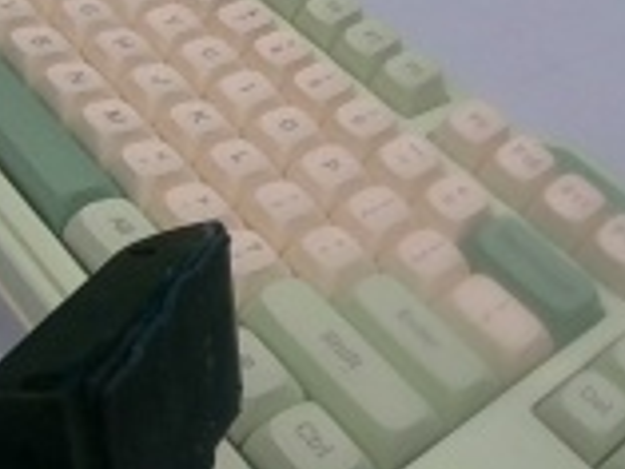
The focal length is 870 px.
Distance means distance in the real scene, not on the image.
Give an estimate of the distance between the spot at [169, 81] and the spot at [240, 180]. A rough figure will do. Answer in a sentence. I'd say 4 centimetres.
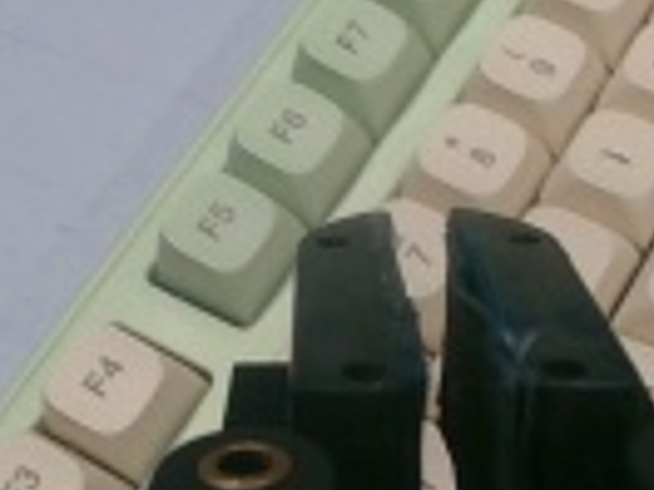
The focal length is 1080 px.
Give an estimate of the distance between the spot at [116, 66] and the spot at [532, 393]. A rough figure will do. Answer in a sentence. I'd say 18 centimetres.
